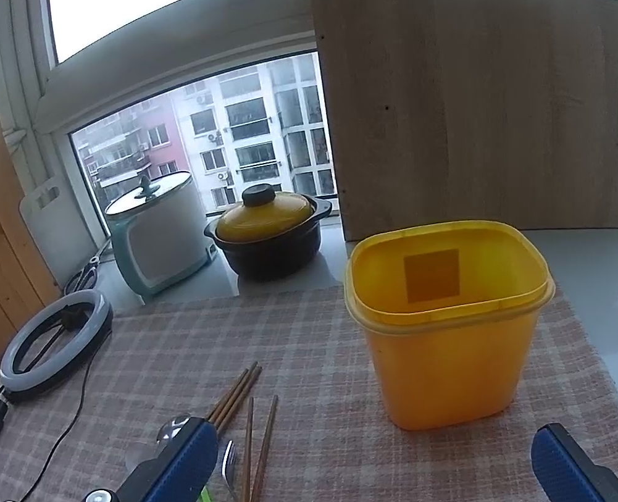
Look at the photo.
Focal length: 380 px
- depth reading for the surface at (355, 261): 29.2 cm
- the surface at (90, 86) distance to camera: 61.9 cm
- the surface at (83, 158)-the surface at (475, 276) closer to camera: the surface at (475, 276)
